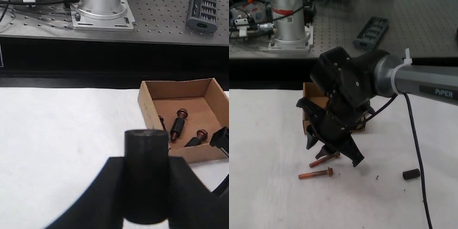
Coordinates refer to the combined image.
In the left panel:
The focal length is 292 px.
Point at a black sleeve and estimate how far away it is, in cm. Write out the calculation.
Position in the image: (145, 148)
Endpoints: (143, 224), (147, 129)
Size in pixels = sqrt((147 - 143)^2 + (224 - 129)^2) = 95 px
Real size: about 3.5 cm
Distance = focal length * real size / size in pixels = 292 * 3.5 / 95 = 10.8 cm
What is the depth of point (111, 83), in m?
0.60
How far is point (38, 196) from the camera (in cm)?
38.5
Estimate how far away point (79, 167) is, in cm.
42.4
